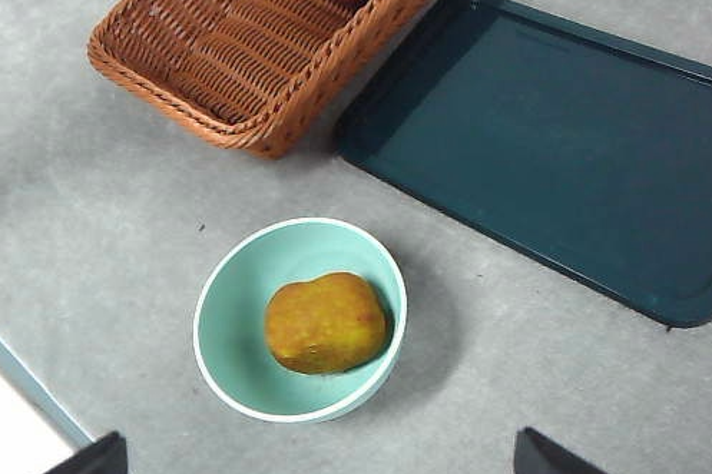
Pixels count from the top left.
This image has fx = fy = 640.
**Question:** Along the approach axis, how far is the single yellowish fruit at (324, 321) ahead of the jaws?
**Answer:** About 217 millimeters along the axis.

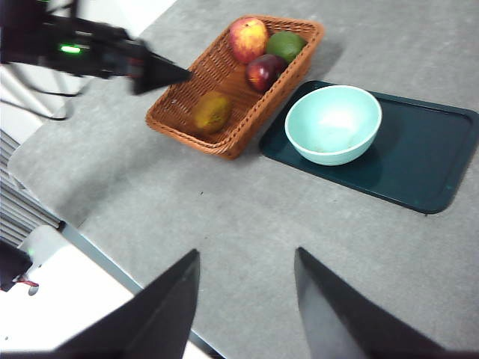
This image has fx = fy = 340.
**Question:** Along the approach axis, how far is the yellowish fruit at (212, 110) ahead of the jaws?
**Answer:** About 425 millimeters along the axis.

